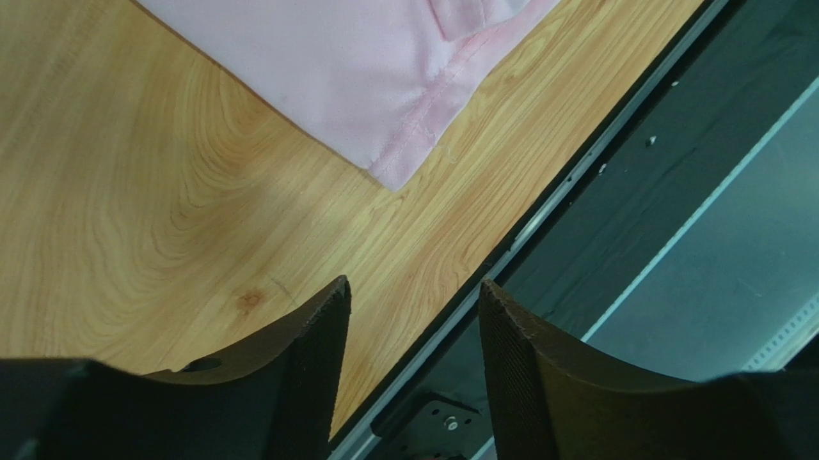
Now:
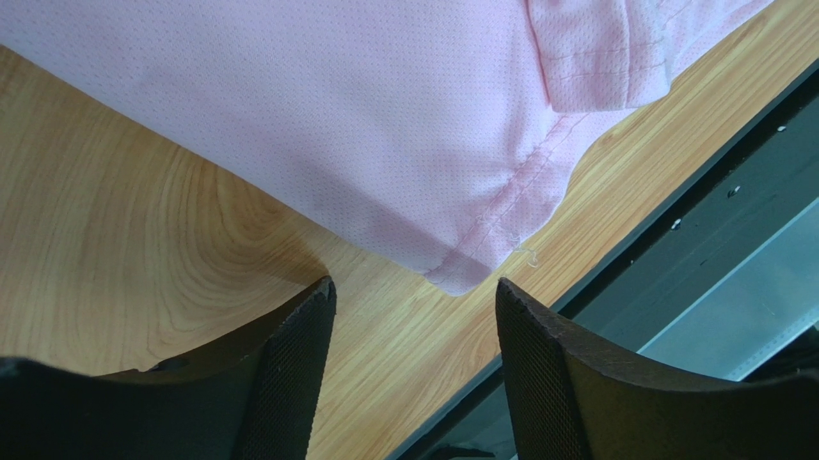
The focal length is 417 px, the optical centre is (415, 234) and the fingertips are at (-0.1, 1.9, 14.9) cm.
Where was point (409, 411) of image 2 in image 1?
[385, 338]
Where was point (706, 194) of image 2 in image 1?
[623, 142]
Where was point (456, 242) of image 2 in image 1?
[388, 140]
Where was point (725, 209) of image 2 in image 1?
[649, 158]
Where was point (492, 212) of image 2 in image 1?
[413, 117]
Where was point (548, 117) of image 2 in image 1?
[446, 48]
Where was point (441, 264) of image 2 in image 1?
[379, 156]
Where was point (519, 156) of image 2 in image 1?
[429, 77]
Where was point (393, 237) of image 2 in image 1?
[341, 132]
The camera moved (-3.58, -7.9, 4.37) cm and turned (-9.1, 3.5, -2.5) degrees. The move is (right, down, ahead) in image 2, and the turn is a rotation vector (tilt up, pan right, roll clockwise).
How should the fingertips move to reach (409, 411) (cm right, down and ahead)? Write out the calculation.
Same point in image 1: (385, 338)
Lens distortion: small
Corrected for the turn = (385, 338) rotated by (9.1, -3.5, 2.5) degrees = (357, 268)
Disparity in y = 268 - 411 = -143 px
Pixels from centre = 268 - 234 = 34 px
Depth = (focal length · move down - pixels from centre · move ahead) / disparity = (417 · (-7.9) - 34 · 4.37) / (-143) = (-3294.3 - 148.58) / (-143) = -3442.88 / (-143) = 24.1 cm
Right of the camera = (x - centre x) · depth / focal length = (409 - 415) · 24.1 / 417 = -0.3 cm
Down from the camera = (y - centre y) · depth / focal length = (411 - 234) · 24.1 / 417 = 10.2 cm
Offset = (right, down, depth) - fingertips = (-0.3, 10.2, 24.1) - (-0.1, 1.9, 14.9) = (-0.2, 8.3, 9.2) cm
Is that point where the fingertips would close? no
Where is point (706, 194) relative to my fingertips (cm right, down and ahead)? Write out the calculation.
Same point in image 1: (623, 142)
Lens distortion: small
Corrected for the turn = (623, 142) rotated by (9.1, -3.5, 2.5) degrees = (606, 82)
Disparity in y = 82 - 194 = -112 px
Pixels from centre = 82 - 234 = -152 px
Depth = (focal length · move down - pixels from centre · move ahead) / disparity = (417 · (-7.9) - (-152) · 4.37) / (-112) = (-3294.3 - (-664.24)) / (-112) = -2630.06 / (-112) = 23.5 cm
Right of the camera ≈ 16.6 cm
Down from the camera ≈ -2.3 cm
Offset = (right, down, depth) - fingertips = (16.6, -2.3, 23.5) - (-0.1, 1.9, 14.9) = (16.7, -4.2, 8.6) cm
Is that point where the fingertips would close? no
